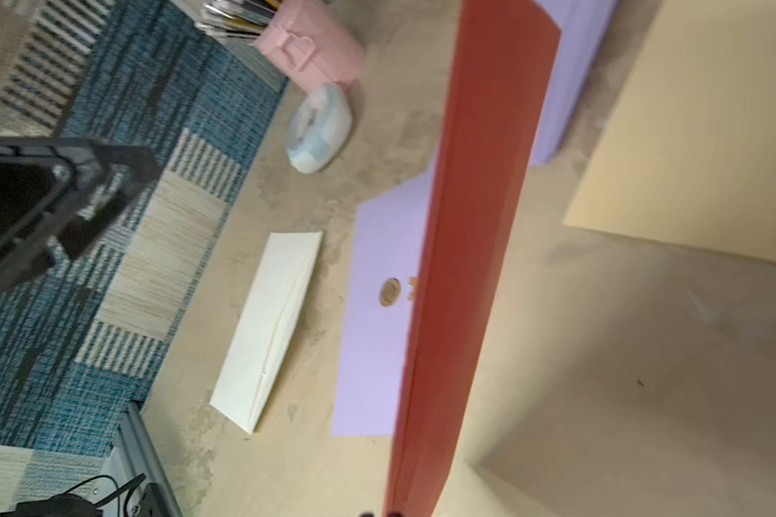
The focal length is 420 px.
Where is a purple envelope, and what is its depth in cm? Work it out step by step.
Pixel: (391, 219)
Edges: (357, 435), (396, 187)
Size in the image = √((396 - 357)² + (435 - 187)²) = 251 px
Physical size ≈ 21.8 cm
Distance from the camera = focal length · physical size / size in the image = 420 · 21.8 / 251 = 36.5 cm
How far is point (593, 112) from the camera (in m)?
0.29
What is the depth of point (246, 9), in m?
0.46
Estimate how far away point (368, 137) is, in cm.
47.9
